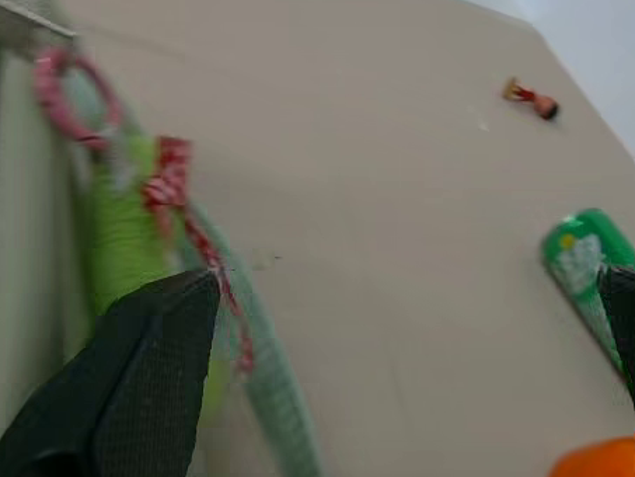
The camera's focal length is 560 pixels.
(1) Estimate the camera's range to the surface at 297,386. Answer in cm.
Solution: 26.7 cm
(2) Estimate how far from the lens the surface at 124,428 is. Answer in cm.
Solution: 6.5 cm
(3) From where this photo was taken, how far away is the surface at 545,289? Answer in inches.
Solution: 14.9 in
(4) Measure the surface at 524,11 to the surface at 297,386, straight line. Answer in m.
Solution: 0.714 m
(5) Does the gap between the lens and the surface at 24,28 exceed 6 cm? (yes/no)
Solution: yes
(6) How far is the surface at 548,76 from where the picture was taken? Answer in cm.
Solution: 64.6 cm
